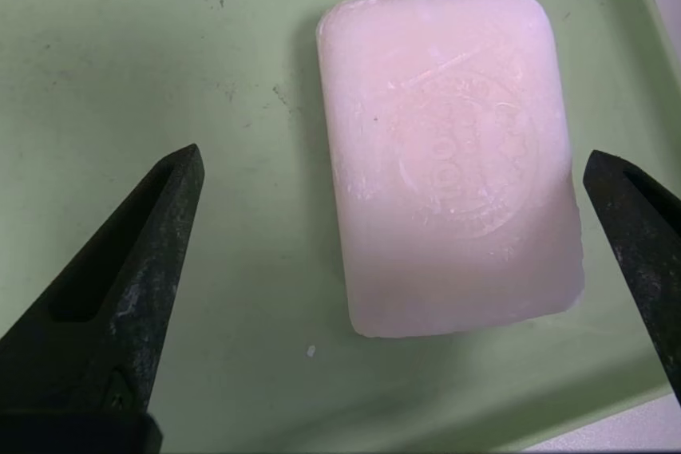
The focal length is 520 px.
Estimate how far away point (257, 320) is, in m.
0.148
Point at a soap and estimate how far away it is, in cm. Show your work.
Pixel: (449, 161)
Edge pixels: (332, 173), (570, 144)
Apparent size = √((570 - 332)² + (173 - 144)²) = 240 px
Physical size ≈ 5.9 cm
Depth = focal length × physical size / apparent size = 520 × 5.9 / 240 = 12.8 cm
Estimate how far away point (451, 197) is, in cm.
12.5
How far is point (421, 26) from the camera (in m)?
0.127
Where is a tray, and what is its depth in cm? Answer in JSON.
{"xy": [147, 89], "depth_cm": 15.2}
